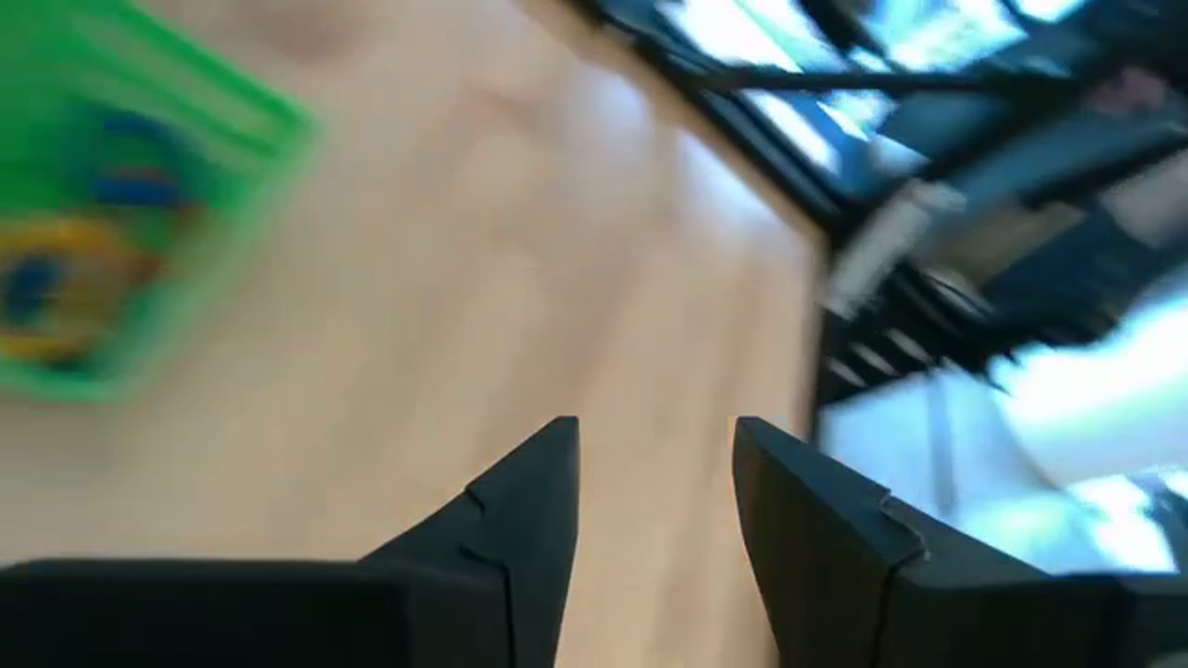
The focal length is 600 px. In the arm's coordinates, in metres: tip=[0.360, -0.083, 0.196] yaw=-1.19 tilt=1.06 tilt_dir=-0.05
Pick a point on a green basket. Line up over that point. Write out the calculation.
Green basket: pixel (88, 52)
Spot straight below the gripper: (335, 596)
Error right in the image ≈ -0.157 m
Error up in the image ≈ 0.195 m
Image right, in the arm's axes = (cos(yaw), sin(yaw)) = (cos(-1.19), sin(-1.19)) = (0.372, -0.928)
Image up, in the arm's axes = (-sin(yaw), cos(yaw)) = (0.928, 0.372)
Move = error right * image right + error up * image up = -0.157 * (0.372, -0.928) + 0.195 * (0.928, 0.372) = (0.123, 0.218) m
Target = tip + move = (0.360, -0.083) + (0.123, 0.218) = (0.483, 0.135) m
Distance to move = sqrt(0.123^2 + 0.218^2) = 0.250 m
Lined up before the move (within 0.02 m)? 0.250 >= 0.02, so no
